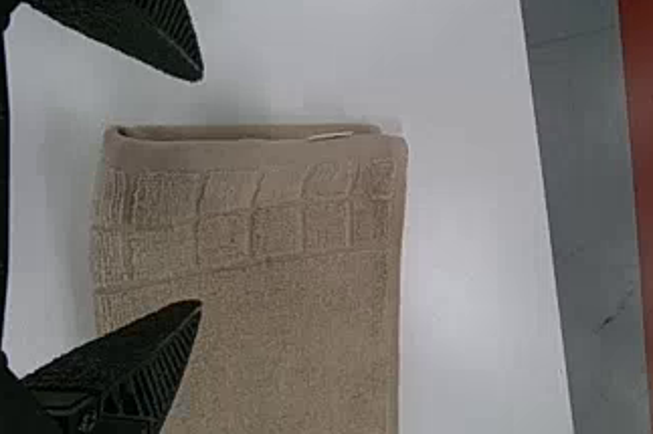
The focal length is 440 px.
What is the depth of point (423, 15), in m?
0.290
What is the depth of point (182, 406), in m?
0.228
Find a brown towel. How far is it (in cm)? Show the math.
Pixel: (249, 214)
Opposite edges: (96, 279), (397, 279)
Size in pixels = 397 - 96 = 301 px
True size ≈ 16.6 cm
Distance = focal length × true size / size in pixels = 440 × 16.6 / 301 = 24.3 cm
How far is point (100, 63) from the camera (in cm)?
20.2
